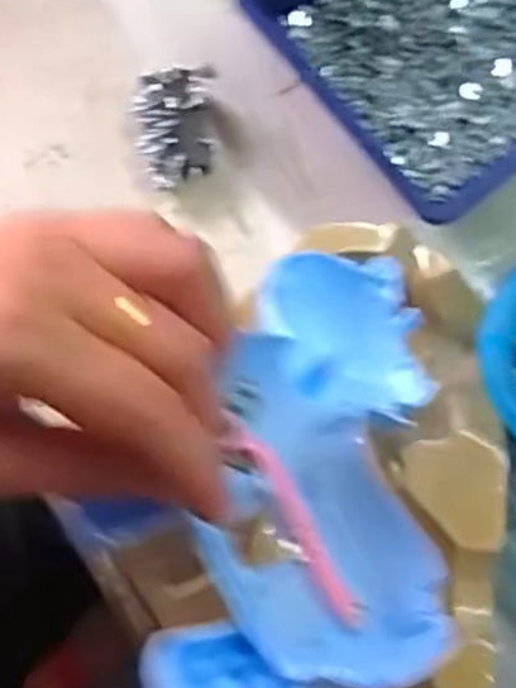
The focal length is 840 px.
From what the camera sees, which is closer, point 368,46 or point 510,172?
point 510,172

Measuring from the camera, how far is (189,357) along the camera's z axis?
0.727 feet

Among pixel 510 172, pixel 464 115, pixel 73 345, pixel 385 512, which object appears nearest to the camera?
pixel 73 345

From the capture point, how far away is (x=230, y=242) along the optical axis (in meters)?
0.387

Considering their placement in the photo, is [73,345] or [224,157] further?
[224,157]

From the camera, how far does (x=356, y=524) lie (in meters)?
0.274

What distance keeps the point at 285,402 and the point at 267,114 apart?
0.609 feet

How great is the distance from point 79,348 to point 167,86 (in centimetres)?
22.3

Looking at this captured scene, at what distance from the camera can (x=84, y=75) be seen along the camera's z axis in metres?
0.403

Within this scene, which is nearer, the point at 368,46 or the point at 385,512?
the point at 385,512

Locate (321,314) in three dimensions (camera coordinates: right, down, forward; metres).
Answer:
(0.024, -0.011, 0.309)

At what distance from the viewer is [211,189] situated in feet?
1.285

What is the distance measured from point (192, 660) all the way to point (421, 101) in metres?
0.273

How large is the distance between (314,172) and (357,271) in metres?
0.093

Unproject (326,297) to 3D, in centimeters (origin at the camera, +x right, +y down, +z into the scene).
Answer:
(2.6, -1.7, 31.2)

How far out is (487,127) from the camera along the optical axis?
1.262ft

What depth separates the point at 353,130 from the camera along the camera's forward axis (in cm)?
39.0

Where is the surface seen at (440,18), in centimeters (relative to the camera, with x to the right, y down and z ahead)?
(8.6, -15.3, 39.5)

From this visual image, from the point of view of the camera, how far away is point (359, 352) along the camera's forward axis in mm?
314

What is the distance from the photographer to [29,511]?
0.425m

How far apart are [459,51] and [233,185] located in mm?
123

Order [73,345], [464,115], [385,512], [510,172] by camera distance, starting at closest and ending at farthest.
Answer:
[73,345], [385,512], [510,172], [464,115]

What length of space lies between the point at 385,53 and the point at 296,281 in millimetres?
152
